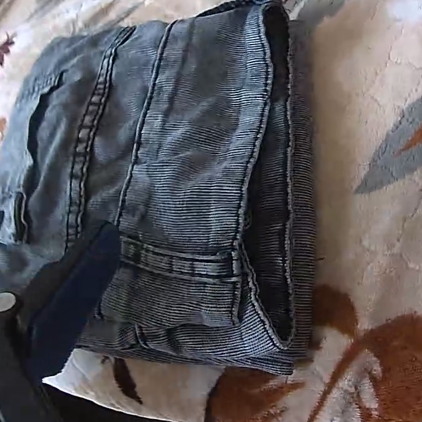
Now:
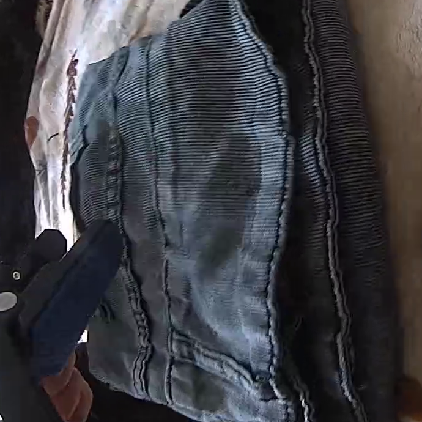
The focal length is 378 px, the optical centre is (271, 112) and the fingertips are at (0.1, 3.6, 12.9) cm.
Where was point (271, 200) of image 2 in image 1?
[247, 133]
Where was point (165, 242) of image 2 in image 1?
[135, 160]
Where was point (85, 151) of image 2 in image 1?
[62, 88]
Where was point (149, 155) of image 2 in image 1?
[144, 95]
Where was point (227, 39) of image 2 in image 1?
[240, 36]
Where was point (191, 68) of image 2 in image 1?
[204, 46]
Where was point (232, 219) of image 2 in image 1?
[210, 145]
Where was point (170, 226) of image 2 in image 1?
[147, 147]
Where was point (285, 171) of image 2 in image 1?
[261, 118]
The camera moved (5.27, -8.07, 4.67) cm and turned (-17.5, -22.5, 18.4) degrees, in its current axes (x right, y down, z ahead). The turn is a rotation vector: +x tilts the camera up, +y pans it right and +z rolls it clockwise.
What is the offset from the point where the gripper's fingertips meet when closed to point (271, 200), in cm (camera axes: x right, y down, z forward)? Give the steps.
In image 1: (247, 133)
Lens distortion: small
Corrected for the turn = (247, 133) rotated by (17.5, 22.5, -18.4) degrees = (389, -5)
Shift in y = -5 − 200 = -205 px
Pixels from centre = -5 − 112 = -117 px
Depth = (focal length × move down − pixels from centre × move ahead) ÷ shift = (378 × (-8.07) − (-117) × 4.67) ÷ (-205) = (-3050.46 − (-546.39)) ÷ (-205) = -2504.07 ÷ (-205) = 12.2 cm
Right of the camera = (x − centre x) × depth ÷ focal length = (271 − 271) × 12.2 ÷ 378 = 0.0 cm
Down from the camera = (y − centre y) × depth ÷ focal length = (200 − 112) × 12.2 ÷ 378 = 2.8 cm
Offset = (right, down, depth) − fingertips = (0.0, 2.8, 12.2) − (0.1, 3.6, 12.9) = (-0.1, -0.8, -0.7) cm
If I closed now, would that point be between the fingertips? yes
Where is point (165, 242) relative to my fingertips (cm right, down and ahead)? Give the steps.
In image 1: (135, 160)
Lens distortion: noticeable, but triangulation still works here
Corrected for the turn = (135, 160) rotated by (17.5, 22.5, -18.4) degrees = (290, 60)
Shift in y = 60 − 242 = -182 px
Pixels from centre = 60 − 112 = -52 px
Depth = (focal length × move down − pixels from centre × move ahead) ÷ shift = (378 × (-8.07) − (-52) × 4.67) ÷ (-182) = (-3050.46 − (-242.84)) ÷ (-182) = -2807.62 ÷ (-182) = 15.4 cm
Right of the camera ≈ -4.6 cm
Down from the camera ≈ 5.7 cm
Offset = (right, down, depth) − fingertips = (-4.6, 5.7, 15.4) − (0.1, 3.6, 12.9) = (-4.7, 2.1, 2.5) cm
If I closed now, would that point be between the fingertips? no
